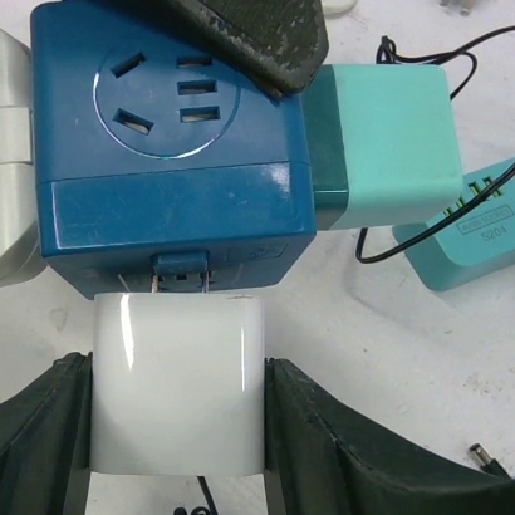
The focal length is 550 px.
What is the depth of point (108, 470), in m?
0.120
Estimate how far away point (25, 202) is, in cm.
12.7
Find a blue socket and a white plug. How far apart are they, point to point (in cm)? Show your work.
Blue socket: pixel (168, 151), depth ≈ 11.6 cm
White plug: pixel (177, 383), depth ≈ 12.1 cm
Difference across the image ≈ 5.0 cm
Depth difference = 12.1 − 11.6 = 0.5 cm
Total distance = √(difference across the image² + depth difference²) = √(5.0² + 0.5²) = 5.0 cm
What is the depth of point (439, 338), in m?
0.289
